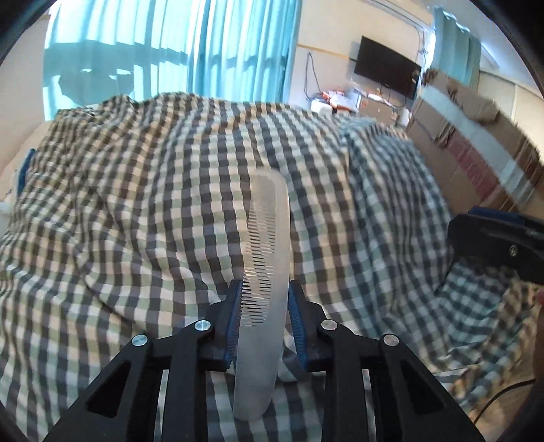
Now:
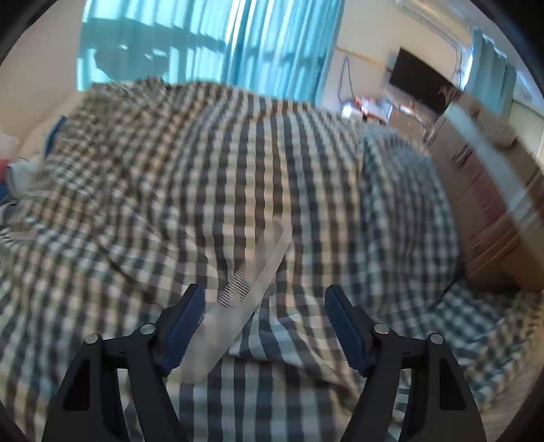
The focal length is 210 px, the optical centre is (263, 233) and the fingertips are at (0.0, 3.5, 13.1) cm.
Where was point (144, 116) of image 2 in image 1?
[114, 138]
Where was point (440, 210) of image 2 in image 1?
[431, 193]
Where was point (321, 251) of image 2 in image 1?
[322, 256]
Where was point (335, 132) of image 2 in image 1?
[314, 129]
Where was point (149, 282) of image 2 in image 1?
[147, 320]
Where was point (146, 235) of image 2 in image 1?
[135, 269]
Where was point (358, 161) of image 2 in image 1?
[344, 156]
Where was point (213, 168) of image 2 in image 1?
[194, 184]
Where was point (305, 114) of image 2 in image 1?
[280, 114]
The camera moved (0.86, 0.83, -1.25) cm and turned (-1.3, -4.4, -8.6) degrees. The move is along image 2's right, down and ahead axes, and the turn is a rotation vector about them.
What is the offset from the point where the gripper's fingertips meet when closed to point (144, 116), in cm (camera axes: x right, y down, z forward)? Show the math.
Match in image 1: (114, 138)
Lens distortion: too large to triangulate
Depth ≈ 21.5 cm
Right of the camera ≈ -15.9 cm
Down from the camera ≈ -15.7 cm
From the fingertips = (right, down, depth) − fingertips = (-15.9, -15.7, 21.5) − (0.0, 3.5, 13.1) = (-15.9, -19.2, 8.4) cm
Between the fingers? no
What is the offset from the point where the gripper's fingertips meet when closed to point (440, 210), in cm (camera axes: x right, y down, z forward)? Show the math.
Match in image 1: (431, 193)
Lens distortion: too large to triangulate
Depth ≈ 19.3 cm
Right of the camera ≈ 22.3 cm
Down from the camera ≈ -2.9 cm
From the fingertips = (right, down, depth) − fingertips = (22.3, -2.9, 19.3) − (0.0, 3.5, 13.1) = (22.3, -6.4, 6.2) cm
Between the fingers? no
